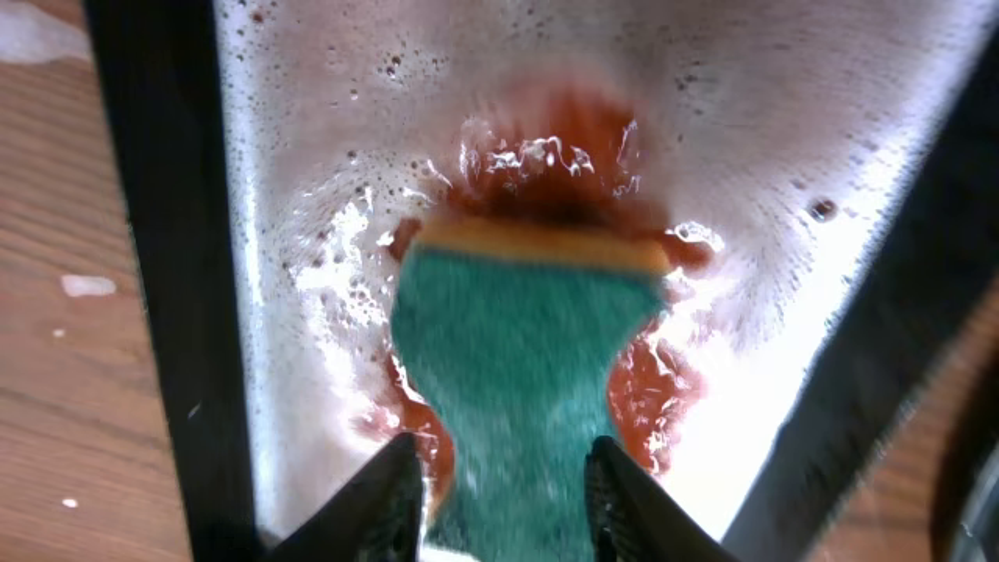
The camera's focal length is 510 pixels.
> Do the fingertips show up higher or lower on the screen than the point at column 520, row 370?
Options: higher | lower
lower
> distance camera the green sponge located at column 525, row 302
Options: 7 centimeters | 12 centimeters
12 centimeters
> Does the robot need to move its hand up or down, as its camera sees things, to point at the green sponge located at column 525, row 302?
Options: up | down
up
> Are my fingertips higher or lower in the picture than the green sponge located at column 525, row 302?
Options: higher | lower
lower
